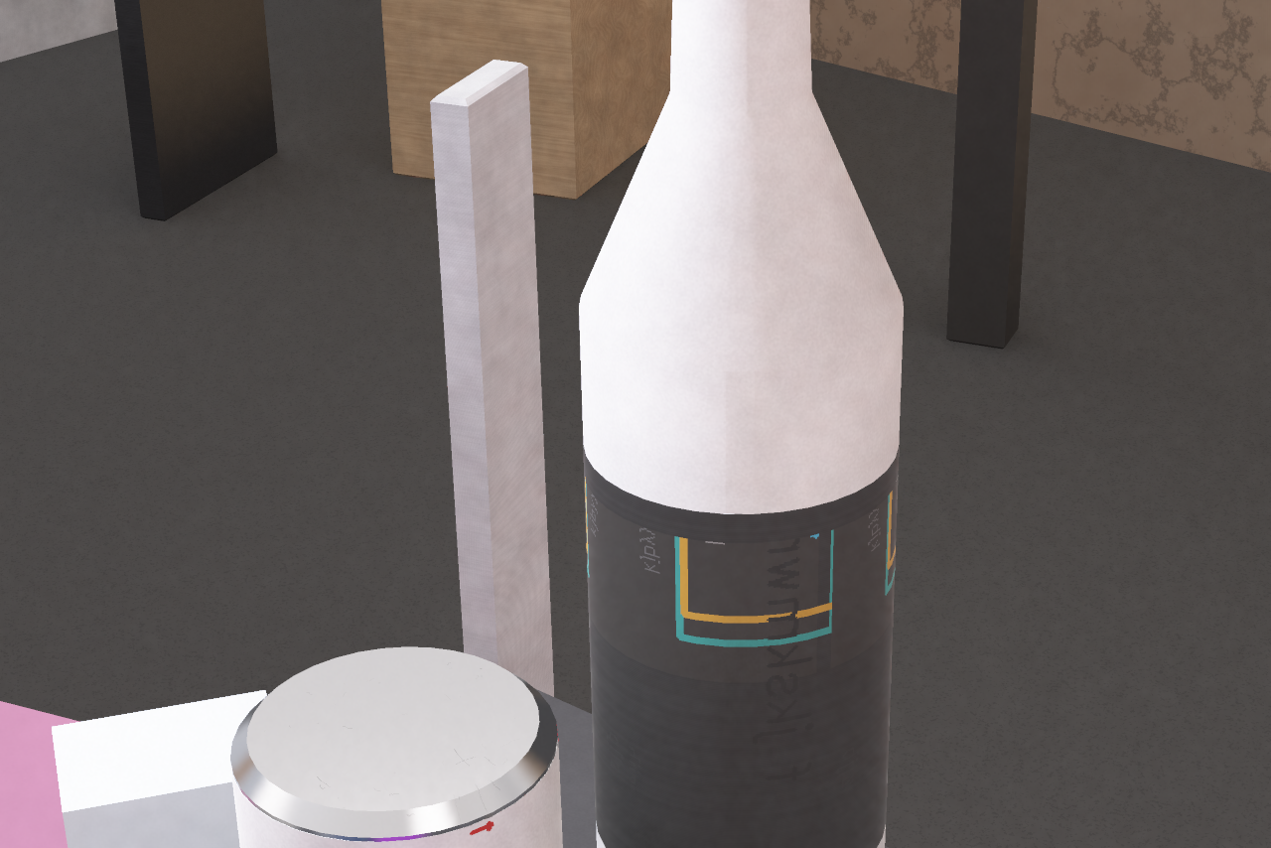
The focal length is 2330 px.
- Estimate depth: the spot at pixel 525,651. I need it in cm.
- 194 centimeters
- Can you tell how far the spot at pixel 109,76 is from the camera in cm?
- 409 centimeters
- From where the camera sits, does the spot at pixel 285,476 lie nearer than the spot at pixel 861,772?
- no
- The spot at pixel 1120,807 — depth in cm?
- 211 centimeters
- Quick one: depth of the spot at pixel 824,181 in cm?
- 52 centimeters
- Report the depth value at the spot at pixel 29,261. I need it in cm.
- 333 centimeters
